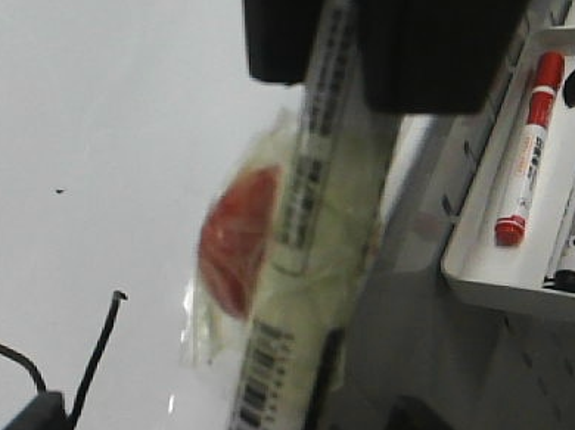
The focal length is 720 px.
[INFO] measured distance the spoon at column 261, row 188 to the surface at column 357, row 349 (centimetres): Not in this picture.
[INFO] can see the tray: True.
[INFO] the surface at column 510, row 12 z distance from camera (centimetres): 9.7
